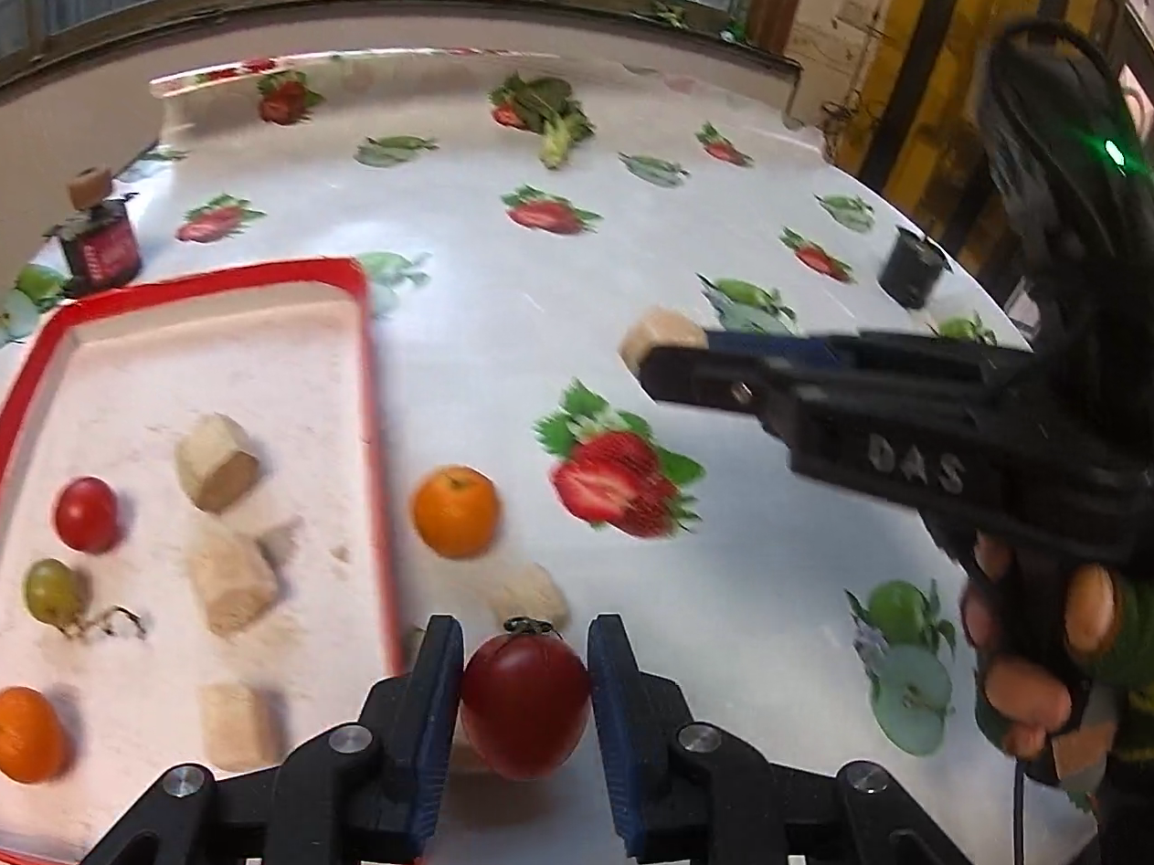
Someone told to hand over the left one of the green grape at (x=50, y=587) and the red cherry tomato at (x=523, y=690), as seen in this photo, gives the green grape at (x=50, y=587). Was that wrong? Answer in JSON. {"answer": "no"}
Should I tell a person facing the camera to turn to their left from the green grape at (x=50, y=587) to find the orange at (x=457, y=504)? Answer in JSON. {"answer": "yes"}
